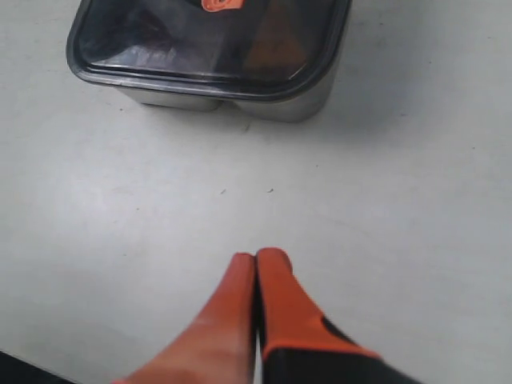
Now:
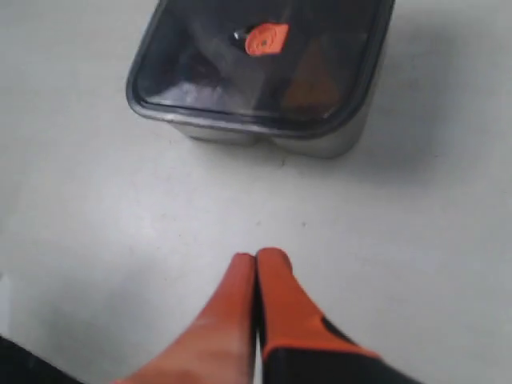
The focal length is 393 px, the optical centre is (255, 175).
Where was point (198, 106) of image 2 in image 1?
[151, 68]
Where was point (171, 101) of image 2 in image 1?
[119, 63]
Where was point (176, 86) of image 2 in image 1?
[124, 47]
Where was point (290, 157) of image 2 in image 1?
[253, 122]
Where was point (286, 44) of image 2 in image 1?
[247, 0]
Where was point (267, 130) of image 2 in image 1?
[230, 94]
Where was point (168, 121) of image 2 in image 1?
[116, 86]
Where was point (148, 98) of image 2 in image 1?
[92, 61]
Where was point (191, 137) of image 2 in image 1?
[144, 103]
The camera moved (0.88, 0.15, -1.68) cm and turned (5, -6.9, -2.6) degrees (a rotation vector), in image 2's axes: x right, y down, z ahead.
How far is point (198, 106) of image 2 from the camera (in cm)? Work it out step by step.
In image 1: (151, 68)
Lens distortion: small
Without the rotation = (151, 68) rotated by (-5, 6.9, 2.6) degrees = (206, 103)
Shift in x = 206 − 198 = 8 px, too small to triangulate
Depth ≈ 32.5 cm
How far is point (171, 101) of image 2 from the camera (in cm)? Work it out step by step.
In image 1: (119, 63)
Lens distortion: small
Without the rotation = (119, 63) rotated by (-5, 6.9, 2.6) degrees = (176, 98)
Shift in x = 176 − 171 = 5 px, too small to triangulate
Depth ≈ 34.0 cm
